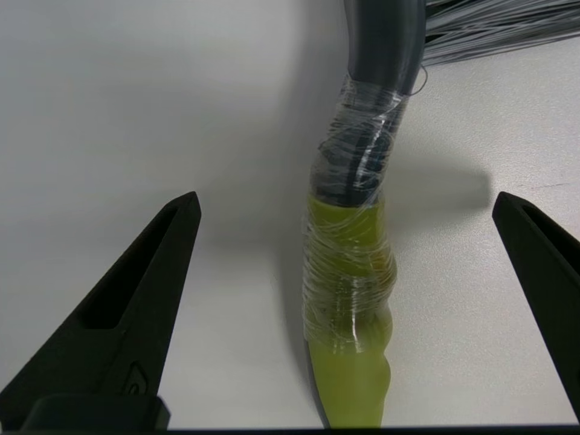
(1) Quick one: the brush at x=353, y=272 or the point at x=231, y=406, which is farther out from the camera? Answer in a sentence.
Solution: As for the point at x=231, y=406 and the brush at x=353, y=272, the farther away is the point at x=231, y=406.
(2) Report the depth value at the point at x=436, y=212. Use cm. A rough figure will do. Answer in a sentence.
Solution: The camera sees the point at x=436, y=212 at a depth of 13 centimeters.
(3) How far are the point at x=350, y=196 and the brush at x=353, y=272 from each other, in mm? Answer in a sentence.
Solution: The point at x=350, y=196 and the brush at x=353, y=272 sit about 21 millimeters from each other.
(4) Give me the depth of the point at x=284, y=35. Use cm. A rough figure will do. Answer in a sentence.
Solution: The point at x=284, y=35 sits 12 centimeters from the camera.
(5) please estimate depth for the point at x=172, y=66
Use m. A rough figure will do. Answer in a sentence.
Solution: The point at x=172, y=66 sits 0.12 meters from the camera.
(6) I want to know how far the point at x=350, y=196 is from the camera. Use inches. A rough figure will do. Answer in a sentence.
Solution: The point at x=350, y=196 appears at a camera distance of 4 inches.
